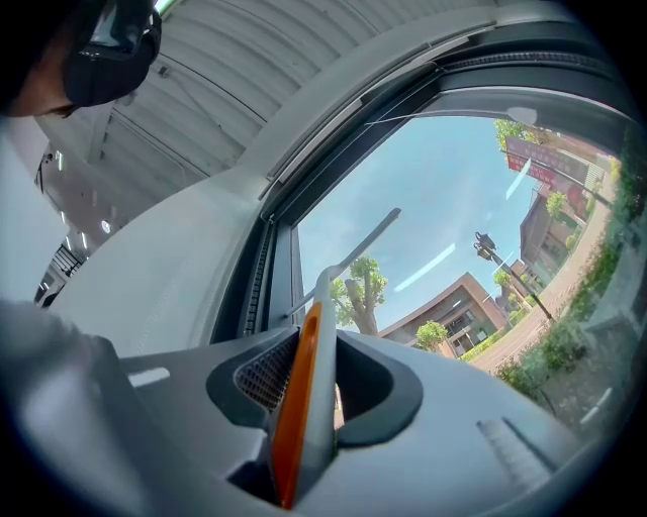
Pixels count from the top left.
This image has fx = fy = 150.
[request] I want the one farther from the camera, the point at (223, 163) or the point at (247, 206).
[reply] the point at (223, 163)
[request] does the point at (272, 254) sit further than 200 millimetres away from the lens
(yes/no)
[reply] yes
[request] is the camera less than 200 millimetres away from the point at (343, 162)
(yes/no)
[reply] no
